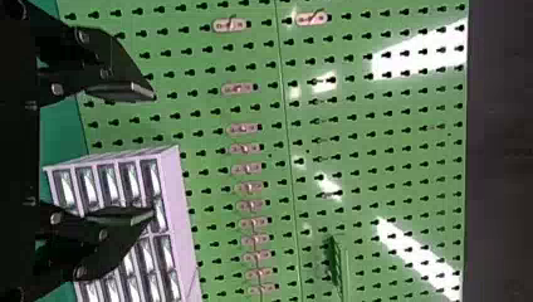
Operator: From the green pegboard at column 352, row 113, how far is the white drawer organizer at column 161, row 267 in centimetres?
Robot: 57.4 centimetres.
